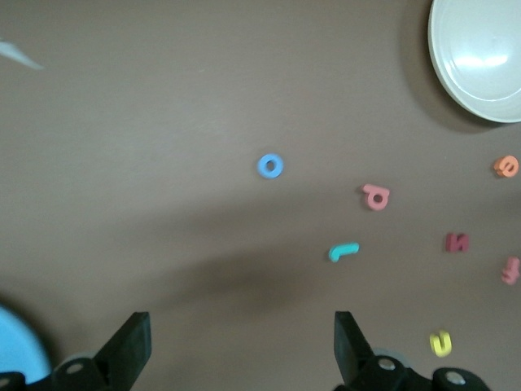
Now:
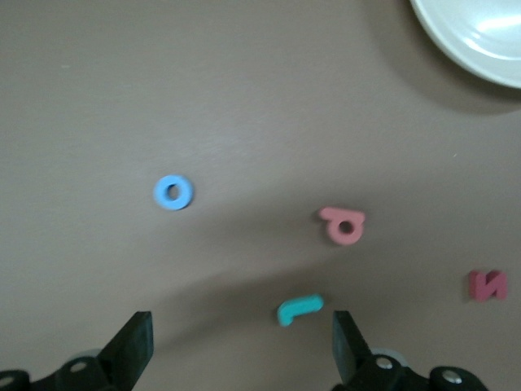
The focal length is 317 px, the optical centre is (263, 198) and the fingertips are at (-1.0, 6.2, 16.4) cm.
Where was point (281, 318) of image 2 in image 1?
[331, 256]
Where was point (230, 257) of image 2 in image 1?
[303, 213]
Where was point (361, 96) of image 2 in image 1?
[392, 111]
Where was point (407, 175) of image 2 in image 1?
[416, 167]
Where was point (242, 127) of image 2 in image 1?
[317, 124]
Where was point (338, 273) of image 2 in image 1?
[369, 228]
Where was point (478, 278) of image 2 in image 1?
[452, 238]
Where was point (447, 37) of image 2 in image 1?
[446, 77]
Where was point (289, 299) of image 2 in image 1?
[337, 244]
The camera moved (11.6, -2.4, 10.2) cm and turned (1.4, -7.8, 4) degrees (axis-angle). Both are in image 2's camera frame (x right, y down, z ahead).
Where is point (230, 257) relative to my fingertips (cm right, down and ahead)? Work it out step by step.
Match in image 1: (303, 213)
Lens distortion: small
Corrected for the turn = (303, 213) rotated by (-1.4, 7.8, -4) degrees = (349, 217)
Disparity in x = 349 - 230 = 119 px
Pixels from centre = 349 - 263 = 86 px
Depth = (focal length * move right - pixels from centre * move ahead) / disparity = (317 * 11.6 - 86 * 10.2) / 119 = (3677.2 - 877.2) / 119 = 2800 / 119 = 23.5 cm
Right of the camera = (x - centre x) * depth / focal length = (230 - 263) * 23.5 / 317 = -2.4 cm
Down from the camera = (y - centre y) * depth / focal length = (257 - 198) * 23.5 / 317 = 4.4 cm
From the fingertips = (right, down, depth) - fingertips = (-2.4, 4.4, 23.5) - (-1.0, 6.2, 16.4) = (-1.4, -1.8, 7.1) cm
Would the fingertips close on that exact spot? no
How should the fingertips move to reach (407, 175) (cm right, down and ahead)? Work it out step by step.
Match in image 1: (416, 167)
Lens distortion: small
Corrected for the turn = (416, 167) rotated by (-1.4, 7.8, -4) degrees = (470, 160)
Disparity in x = 470 - 407 = 63 px
Pixels from centre = 470 - 263 = 207 px
Depth = (focal length * move right - pixels from centre * move ahead) / disparity = (317 * 11.6 - 207 * 10.2) / 63 = (3677.2 - 2111.4) / 63 = 1565.8 / 63 = 24.9 cm
Right of the camera = (x - centre x) * depth / focal length = (407 - 263) * 24.9 / 317 = 11.3 cm
Down from the camera = (y - centre y) * depth / focal length = (175 - 198) * 24.9 / 317 = -1.8 cm
From the fingertips = (right, down, depth) - fingertips = (11.3, -1.8, 24.9) - (-1.0, 6.2, 16.4) = (12.3, -8.0, 8.5) cm
Would the fingertips close on that exact spot? no
